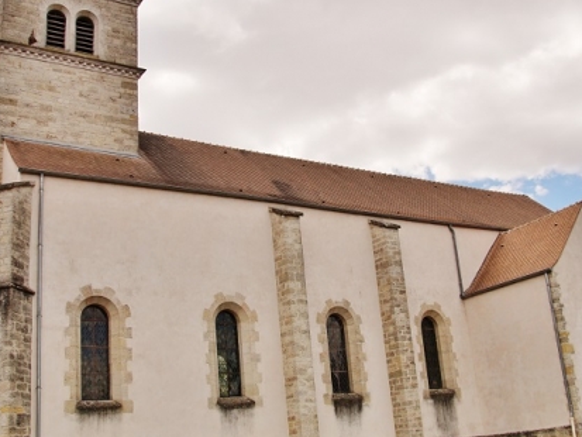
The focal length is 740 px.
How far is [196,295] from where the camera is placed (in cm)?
1866

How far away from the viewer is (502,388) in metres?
22.4

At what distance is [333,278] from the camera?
2128 cm

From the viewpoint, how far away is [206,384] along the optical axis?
58.9 feet

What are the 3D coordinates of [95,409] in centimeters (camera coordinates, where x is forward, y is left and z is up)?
(1626, 424, -412)

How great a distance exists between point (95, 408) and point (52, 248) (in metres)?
3.71

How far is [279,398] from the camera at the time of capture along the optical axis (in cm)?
1890

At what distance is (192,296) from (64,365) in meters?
3.61

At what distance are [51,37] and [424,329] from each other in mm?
14218

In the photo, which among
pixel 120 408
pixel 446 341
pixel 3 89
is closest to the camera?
pixel 120 408

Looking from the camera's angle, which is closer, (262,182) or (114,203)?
(114,203)

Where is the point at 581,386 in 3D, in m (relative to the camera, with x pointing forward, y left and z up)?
(20.63, -7.99, -4.63)

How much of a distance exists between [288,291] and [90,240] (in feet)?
17.1

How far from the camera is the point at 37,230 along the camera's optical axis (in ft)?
55.6

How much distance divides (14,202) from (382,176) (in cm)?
1433

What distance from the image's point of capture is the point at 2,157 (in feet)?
61.8

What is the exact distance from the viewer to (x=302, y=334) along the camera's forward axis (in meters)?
19.2

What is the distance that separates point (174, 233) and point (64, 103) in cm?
505

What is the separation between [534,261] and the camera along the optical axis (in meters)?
22.4

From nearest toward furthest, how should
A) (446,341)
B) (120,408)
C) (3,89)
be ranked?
(120,408) → (3,89) → (446,341)

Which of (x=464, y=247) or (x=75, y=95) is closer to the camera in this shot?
(x=75, y=95)

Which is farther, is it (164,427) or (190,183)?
(190,183)

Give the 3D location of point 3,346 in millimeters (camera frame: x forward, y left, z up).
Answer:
(15268, 5857, -2592)
